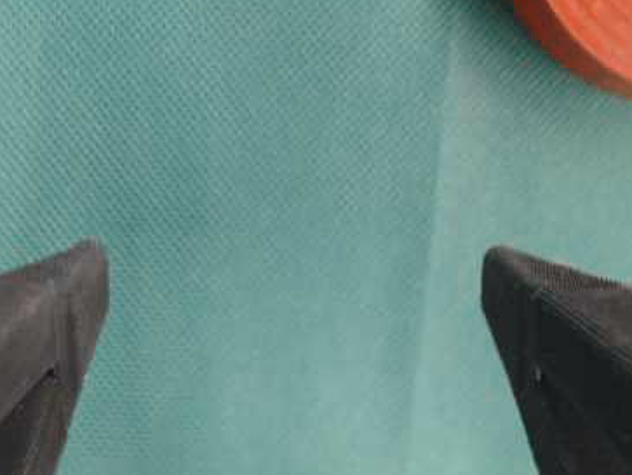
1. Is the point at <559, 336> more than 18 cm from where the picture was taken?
No.
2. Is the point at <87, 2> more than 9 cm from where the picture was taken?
Yes.
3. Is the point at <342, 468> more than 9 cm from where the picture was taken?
Yes.
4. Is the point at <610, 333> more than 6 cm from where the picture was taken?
Yes.
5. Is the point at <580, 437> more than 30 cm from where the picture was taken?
No.
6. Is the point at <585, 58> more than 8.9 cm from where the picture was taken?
Yes.
